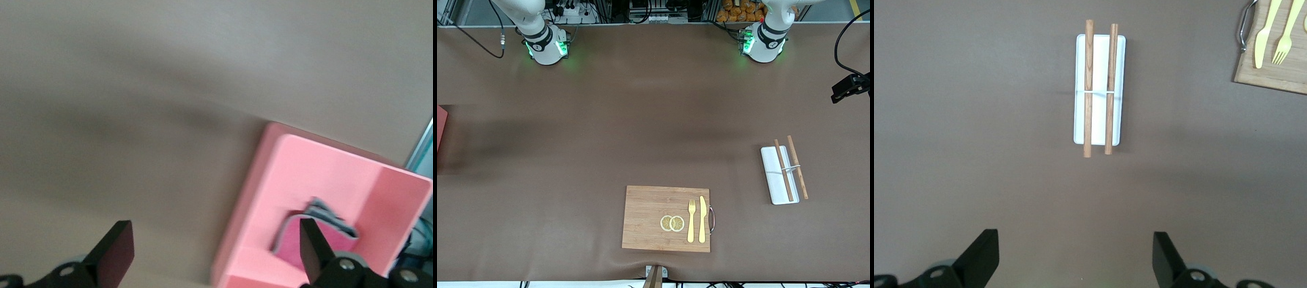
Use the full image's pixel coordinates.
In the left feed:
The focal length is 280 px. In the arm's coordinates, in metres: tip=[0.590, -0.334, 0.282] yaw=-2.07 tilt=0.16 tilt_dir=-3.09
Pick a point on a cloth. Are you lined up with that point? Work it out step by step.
Cloth: pixel (291, 243)
Where the gripper would land: (211, 114)
Error right in the picture ≈ 0.133 m
Error up in the picture ≈ -0.243 m
Picture right, in the arm's axes = (cos(yaw), sin(yaw)) = (cos(-2.07), sin(-2.07)) = (-0.479, -0.878)
Picture up, in the arm's axes = (-sin(yaw), cos(yaw)) = (0.878, -0.479)
Move = error right · picture right + error up · picture up = 0.133 · (-0.479, -0.878) + (-0.243) · (0.878, -0.479) = (-0.277, 0.000) m
Goal = tip + move = (0.590, -0.334) + (-0.277, 0.000) = (0.313, -0.334) m
Distance to move = √((-0.277)² + 0.000²) = 0.277 m
Lined up (within 0.02 m)? 0.277 ≥ 0.02, so no
